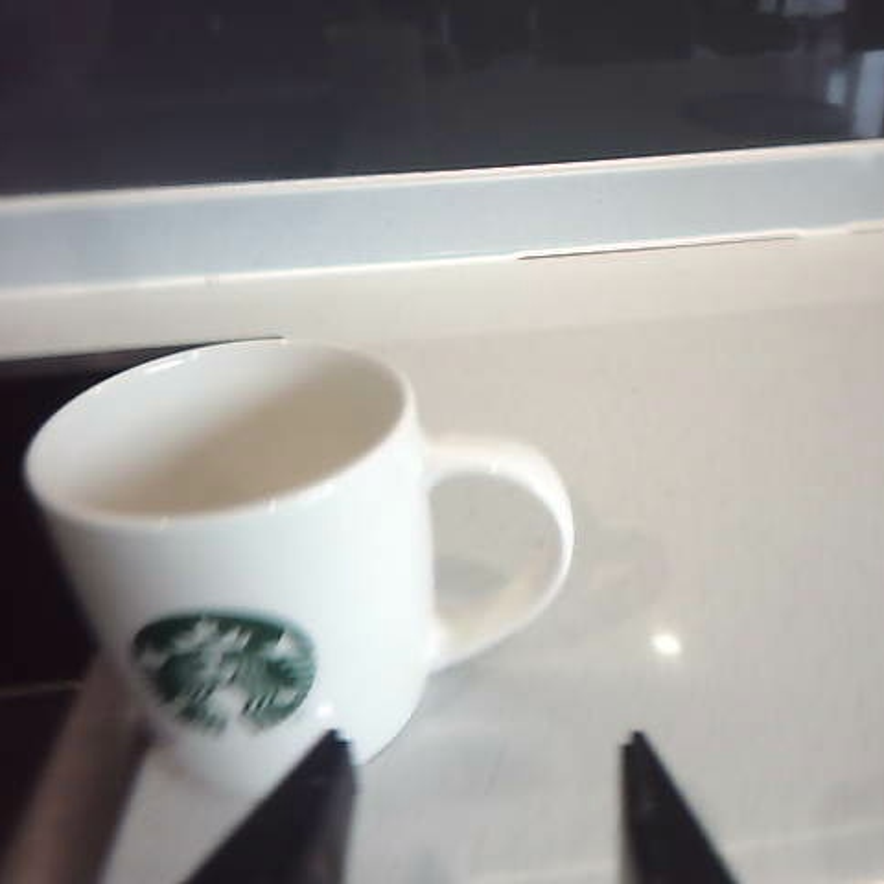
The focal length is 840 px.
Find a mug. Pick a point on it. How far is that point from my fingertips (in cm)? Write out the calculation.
Where the fingertips would meet: at (490, 765), depth ≈ 9.6 cm
Mug: at (247, 555), depth ≈ 16.7 cm
Forward = object depth - fingertip depth = 16.7 - 9.6 = 7.1 cm
Right of the fingertips ≈ -5.5 cm
Down from the fingertips ≈ -1.4 cm
Straight-line distance = √(forward² + right² + down²) = √(7.1² + (-5.5)² + (-1.4)²) = 9.1 cm
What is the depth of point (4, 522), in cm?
32.0
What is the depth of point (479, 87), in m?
0.51
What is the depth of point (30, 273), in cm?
50.9
